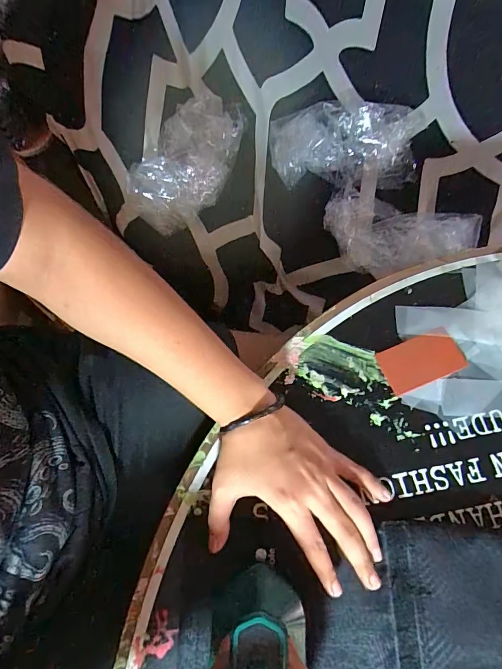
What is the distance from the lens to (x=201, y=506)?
1.205 feet

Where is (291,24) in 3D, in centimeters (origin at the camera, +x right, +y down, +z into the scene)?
(8.4, -65.2, 79.5)

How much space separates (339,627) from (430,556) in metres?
0.100

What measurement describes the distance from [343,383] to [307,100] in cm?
68.4

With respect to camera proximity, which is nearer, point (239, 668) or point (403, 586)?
point (239, 668)

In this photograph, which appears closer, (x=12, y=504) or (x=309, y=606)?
(x=12, y=504)

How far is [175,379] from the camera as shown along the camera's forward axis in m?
0.349

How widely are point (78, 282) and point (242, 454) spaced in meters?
0.201

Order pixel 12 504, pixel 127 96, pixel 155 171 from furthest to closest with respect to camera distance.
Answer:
pixel 127 96 → pixel 155 171 → pixel 12 504

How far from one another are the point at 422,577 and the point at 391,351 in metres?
0.210

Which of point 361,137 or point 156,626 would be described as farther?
point 361,137

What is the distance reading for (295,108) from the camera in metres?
0.810

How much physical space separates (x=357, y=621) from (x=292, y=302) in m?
0.629

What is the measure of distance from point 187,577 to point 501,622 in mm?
270

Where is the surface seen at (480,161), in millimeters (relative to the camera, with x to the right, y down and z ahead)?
(492, -371, 809)

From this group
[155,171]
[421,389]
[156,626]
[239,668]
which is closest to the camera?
[239,668]

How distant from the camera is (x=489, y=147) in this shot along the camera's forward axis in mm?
801

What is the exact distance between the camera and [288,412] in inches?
14.32

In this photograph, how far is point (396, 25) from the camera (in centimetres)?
79.1

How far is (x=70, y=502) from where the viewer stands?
34.3 centimetres

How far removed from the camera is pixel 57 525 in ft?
1.074

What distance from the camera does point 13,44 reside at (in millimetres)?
794

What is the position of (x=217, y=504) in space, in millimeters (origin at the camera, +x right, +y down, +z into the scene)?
(-30, 154, 342)
